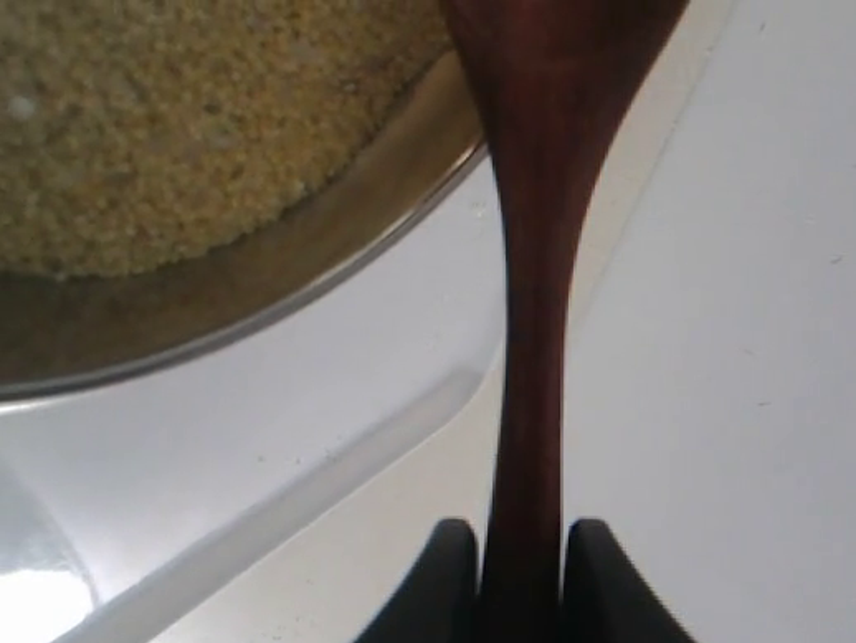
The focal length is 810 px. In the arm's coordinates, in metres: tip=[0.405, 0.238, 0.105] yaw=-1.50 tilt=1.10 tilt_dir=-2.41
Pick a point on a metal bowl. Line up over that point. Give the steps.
Metal bowl: pixel (83, 331)
Where the gripper would land: (29, 154)
Error right in the picture ≈ -0.017 m (measured in the arm's xy plane; from this camera angle, the point appears right of the landing spot)
Error up in the picture ≈ 0.031 m (measured in the arm's xy plane; from this camera angle, the point appears below the landing spot)
Picture right, in the arm's axes = (cos(yaw), sin(yaw)) = (cos(-1.50), sin(-1.50)) = (0.071, -0.997)
Picture up, in the arm's axes = (-sin(yaw), cos(yaw)) = (0.997, 0.071)
Move = error right × picture right + error up × picture up = -0.017 × (0.071, -0.997) + 0.031 × (0.997, 0.071) = (0.030, 0.019) m
New position = tip + move = (0.405, 0.238) + (0.030, 0.019) = (0.435, 0.257) m
Distance to move = √(0.030² + 0.019²) = 0.036 m
Already lined up (within 0.02 m)? 0.036 ≥ 0.02, so no
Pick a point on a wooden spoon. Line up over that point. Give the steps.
Wooden spoon: pixel (556, 70)
Where the gripper would land: (29, 154)
Error right in the picture ≈ 0.051 m
Error up in the picture ≈ 0.036 m
Picture right, in the arm's axes = (cos(yaw), sin(yaw)) = (cos(-1.50), sin(-1.50)) = (0.071, -0.997)
Picture up, in the arm's axes = (-sin(yaw), cos(yaw)) = (0.997, 0.071)
Move = error right × picture right + error up × picture up = 0.051 × (0.071, -0.997) + 0.036 × (0.997, 0.071) = (0.040, -0.048) m
New position = tip + move = (0.405, 0.238) + (0.040, -0.048) = (0.445, 0.190) m
Distance to move = √(0.040² + (-0.048)²) = 0.062 m
Already lined up (within 0.02 m)? 0.062 ≥ 0.02, so no
